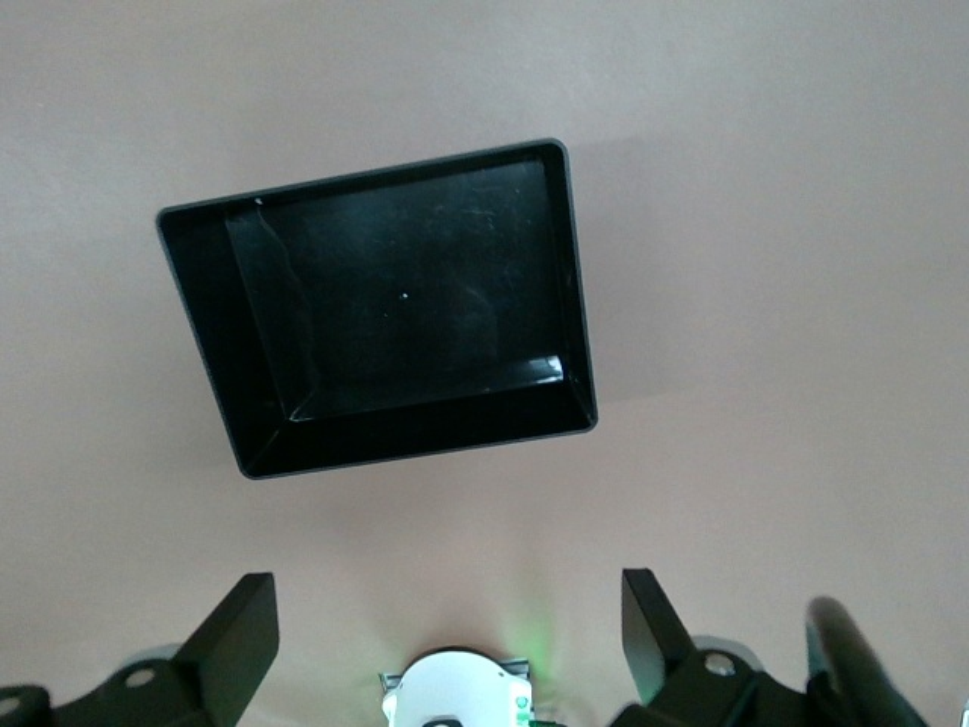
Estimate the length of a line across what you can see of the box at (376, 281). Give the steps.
Real span: about 25.8 cm
Edges: (359, 175), (406, 456)
Span in the image = sqrt((406 - 359)^2 + (456 - 175)^2) = 285 px
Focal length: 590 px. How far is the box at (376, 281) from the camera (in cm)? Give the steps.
Depth = focal length * real span / span in the image = 590 * 25.8 / 285 = 53.4 cm
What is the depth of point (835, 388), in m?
0.598
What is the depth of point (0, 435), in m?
0.641
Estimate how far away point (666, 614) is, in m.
0.123
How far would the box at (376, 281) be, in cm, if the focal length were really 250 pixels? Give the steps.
Depth = focal length * real span / span in the image = 250 * 25.8 / 285 = 22.6 cm
